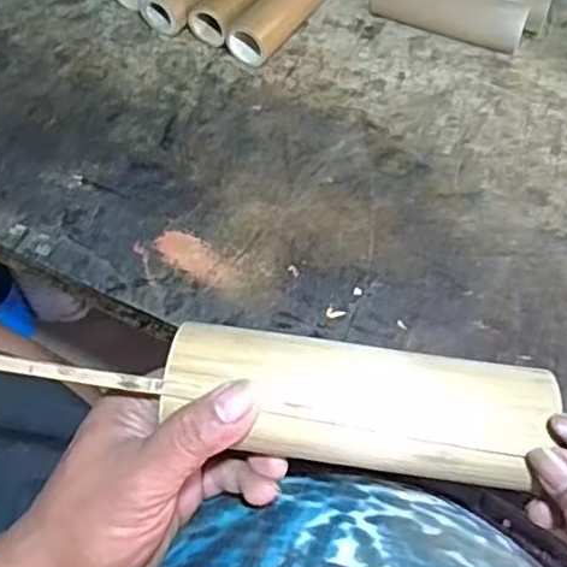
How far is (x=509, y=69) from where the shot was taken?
2.570ft

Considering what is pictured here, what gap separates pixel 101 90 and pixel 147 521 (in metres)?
0.559

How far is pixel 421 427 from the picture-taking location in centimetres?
32.0

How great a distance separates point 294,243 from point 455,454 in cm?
35.7

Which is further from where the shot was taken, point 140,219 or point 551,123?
point 551,123

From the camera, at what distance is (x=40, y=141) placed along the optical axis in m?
0.716

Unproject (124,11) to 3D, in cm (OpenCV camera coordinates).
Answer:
(-19.4, -33.4, 81.8)

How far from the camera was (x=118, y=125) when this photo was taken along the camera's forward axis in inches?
28.49

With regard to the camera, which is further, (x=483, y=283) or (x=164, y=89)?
(x=164, y=89)

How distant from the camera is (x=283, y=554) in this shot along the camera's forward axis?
0.323 m

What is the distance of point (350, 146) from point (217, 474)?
17.17 inches

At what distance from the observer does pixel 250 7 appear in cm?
76.4

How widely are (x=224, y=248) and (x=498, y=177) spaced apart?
28.9 centimetres

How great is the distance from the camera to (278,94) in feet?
2.466

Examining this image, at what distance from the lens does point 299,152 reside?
2.326 ft

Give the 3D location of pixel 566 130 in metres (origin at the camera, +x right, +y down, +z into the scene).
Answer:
(0.310, -0.169, 0.734)

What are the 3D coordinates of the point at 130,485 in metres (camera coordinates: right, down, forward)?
(-0.063, 0.081, 0.303)

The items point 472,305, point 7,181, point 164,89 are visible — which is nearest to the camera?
point 472,305

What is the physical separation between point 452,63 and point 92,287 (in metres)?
0.479

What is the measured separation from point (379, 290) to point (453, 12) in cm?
39.0

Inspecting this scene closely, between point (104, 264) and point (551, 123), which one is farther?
point (551, 123)

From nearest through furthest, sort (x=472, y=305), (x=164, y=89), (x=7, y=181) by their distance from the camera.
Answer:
(x=472, y=305) → (x=7, y=181) → (x=164, y=89)

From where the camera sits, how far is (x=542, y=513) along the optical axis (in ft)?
1.046
